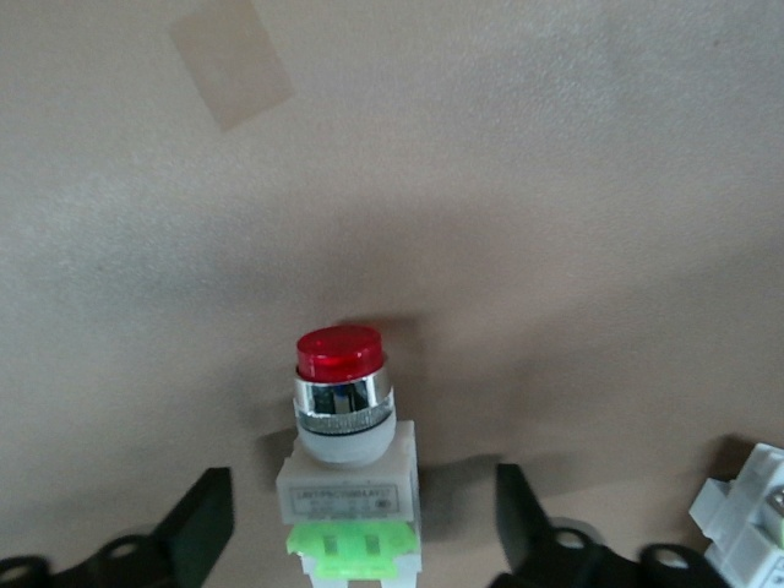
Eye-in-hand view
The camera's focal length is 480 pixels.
Query: How far must the end effector travel sideways and vertically to aim directly at the red cap? Answer in centimetres. Round it. Reply in plain English.
Result: Depth aside, aligning with the red cap needs a move of 0 centimeters to the left and 5 centimeters up.
Query: How far is the red cap from where the picture was taken? Answer in centimetres. Round it. Reply in plain English.
Result: The distance from the camera to the red cap is 12 centimeters.
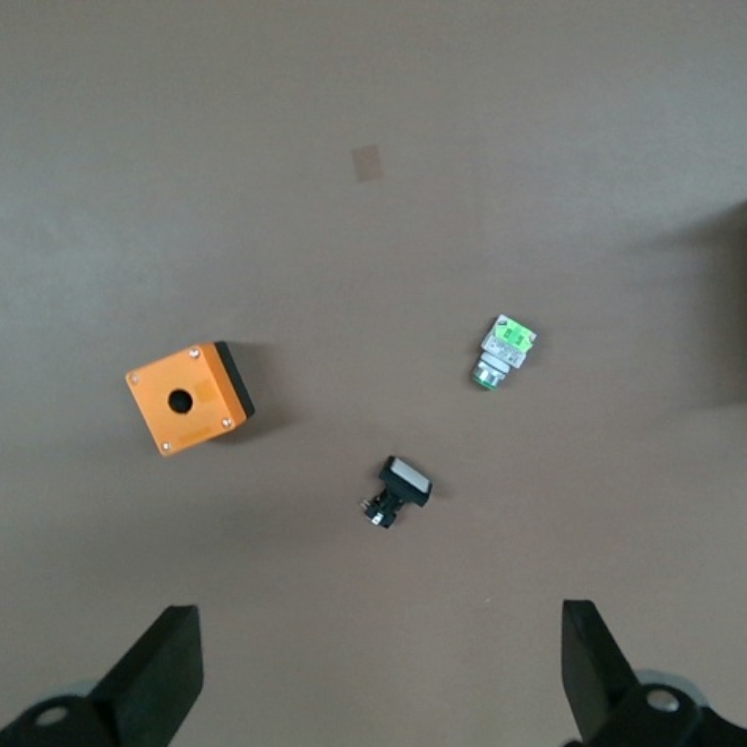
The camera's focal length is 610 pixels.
Query: How far must the end effector travel sideways and vertically to aim directly at the white-green part without red cap? Answer in centimetres. Round it. Reply in plain English.
Result: Depth aside, aligning with the white-green part without red cap needs a move of 8 centimeters to the right and 7 centimeters up.
Query: How far is the white-green part without red cap from where the picture was taken? Answer in centimetres. Round it. Reply in plain English.
Result: The distance from the camera to the white-green part without red cap is 54 centimeters.
